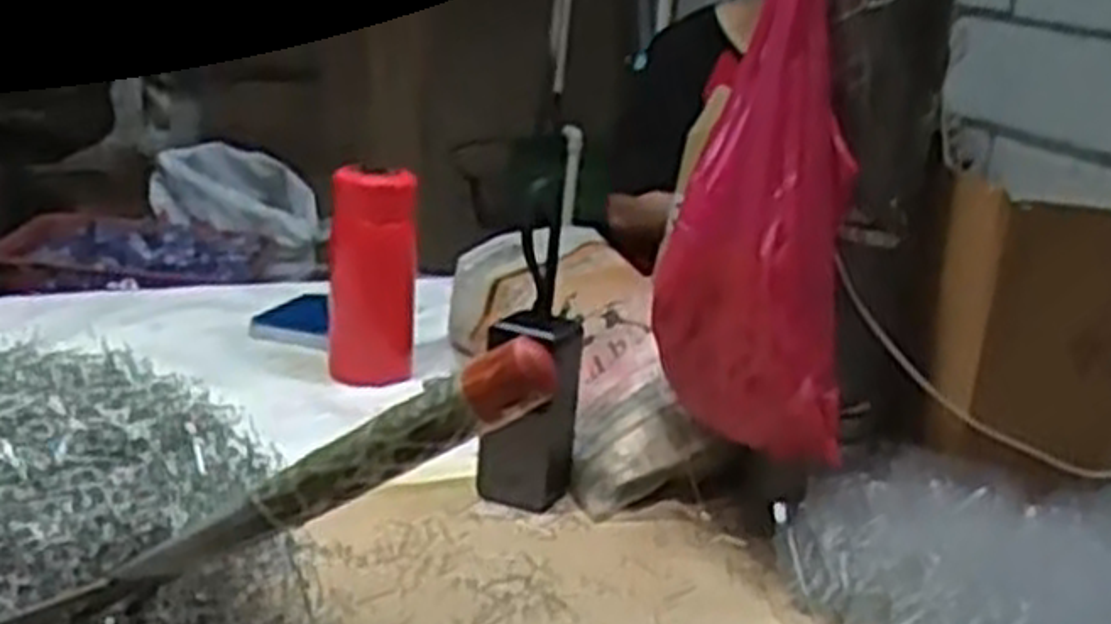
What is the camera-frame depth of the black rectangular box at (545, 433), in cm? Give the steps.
Opposite edges: (535, 313), (517, 509)
True size across the view ≈ 13.6 cm
Apparent size = √((535 − 517)² + (509 − 313)²) = 197 px
Focal length ≈ 1250 px
Depth = focal length × true size ÷ apparent size = 1250 × 13.6 ÷ 197 = 86.3 cm
